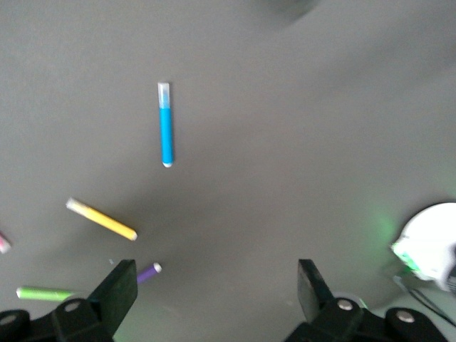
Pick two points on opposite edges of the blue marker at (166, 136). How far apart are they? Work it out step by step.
Physical size: about 13.6 cm
Opposite edges: (163, 82), (168, 167)
Size in pixels = sqrt((168 - 163)^2 + (167 - 82)^2) = 85 px
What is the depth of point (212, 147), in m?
0.45
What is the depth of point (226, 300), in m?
0.65
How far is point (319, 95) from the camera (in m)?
0.42
